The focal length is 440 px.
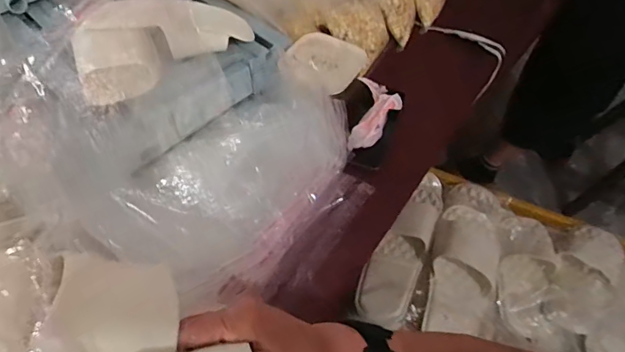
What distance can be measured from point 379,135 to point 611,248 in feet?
1.778

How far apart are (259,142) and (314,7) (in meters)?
0.279

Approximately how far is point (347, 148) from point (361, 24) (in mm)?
259

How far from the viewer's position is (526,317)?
763 mm

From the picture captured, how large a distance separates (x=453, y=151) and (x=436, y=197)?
67.6 centimetres

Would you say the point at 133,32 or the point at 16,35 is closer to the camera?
the point at 133,32

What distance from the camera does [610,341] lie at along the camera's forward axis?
71.4cm

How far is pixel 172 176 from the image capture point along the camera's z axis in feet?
1.815

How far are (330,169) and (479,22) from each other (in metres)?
0.888

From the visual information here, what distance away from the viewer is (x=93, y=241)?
48.2 cm

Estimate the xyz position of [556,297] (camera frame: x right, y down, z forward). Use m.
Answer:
(0.411, 0.204, 0.768)

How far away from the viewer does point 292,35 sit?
2.306ft

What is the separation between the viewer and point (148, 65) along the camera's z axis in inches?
23.93

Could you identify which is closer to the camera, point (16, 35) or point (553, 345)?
point (16, 35)

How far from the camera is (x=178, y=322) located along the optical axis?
0.314 m

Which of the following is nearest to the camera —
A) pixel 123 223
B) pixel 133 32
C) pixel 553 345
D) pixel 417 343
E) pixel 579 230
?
pixel 417 343

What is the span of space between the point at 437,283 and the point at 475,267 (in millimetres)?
70

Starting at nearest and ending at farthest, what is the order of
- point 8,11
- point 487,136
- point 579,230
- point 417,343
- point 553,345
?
point 417,343 → point 8,11 → point 553,345 → point 579,230 → point 487,136

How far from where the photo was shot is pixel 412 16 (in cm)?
79.3

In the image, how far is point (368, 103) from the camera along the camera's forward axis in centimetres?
63.6

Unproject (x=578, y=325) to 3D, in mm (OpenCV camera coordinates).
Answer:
(427, 240, 734)

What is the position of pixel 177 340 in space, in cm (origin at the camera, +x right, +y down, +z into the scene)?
(-9.4, 11.4, 30.8)

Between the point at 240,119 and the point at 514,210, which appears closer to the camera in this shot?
the point at 240,119
